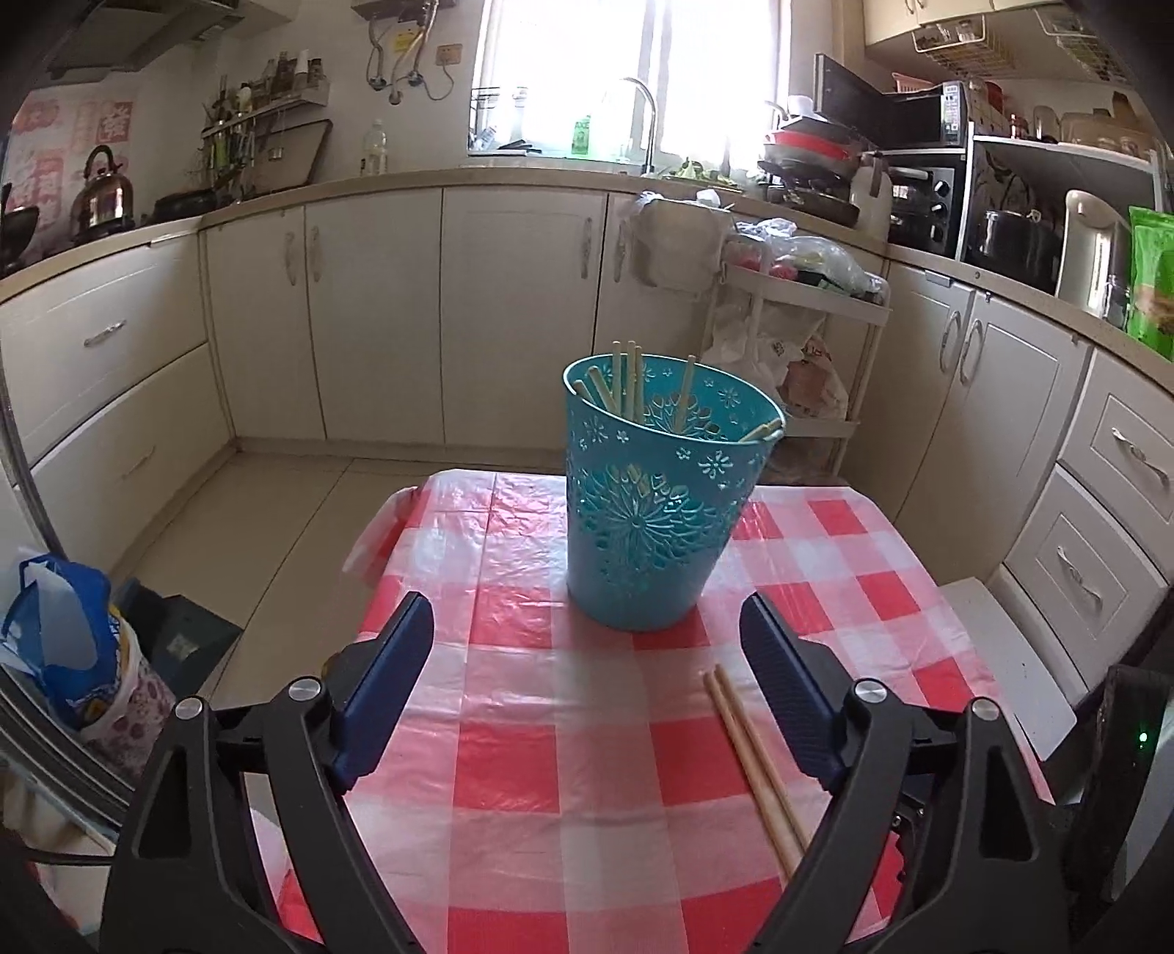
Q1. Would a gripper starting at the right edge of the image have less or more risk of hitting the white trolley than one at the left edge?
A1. More.

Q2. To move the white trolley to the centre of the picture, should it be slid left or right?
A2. Left.

